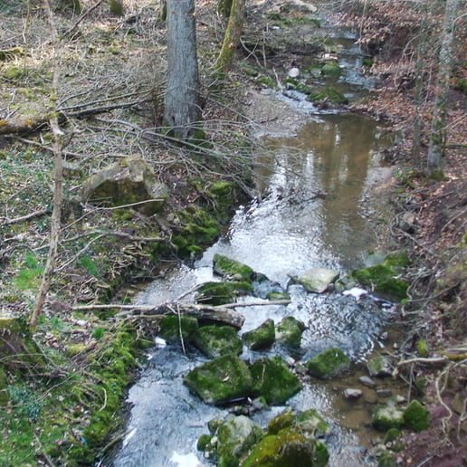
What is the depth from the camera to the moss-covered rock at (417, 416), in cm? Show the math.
Edges: (415, 400), (415, 432)
Physical size across the view ≈ 31.3 cm
Size in the image = 432 − 400 = 32 px
Focal length ≈ 580 px
Depth = focal length × physical size / size in the image = 580 × 31.3 / 32 = 567.3 cm
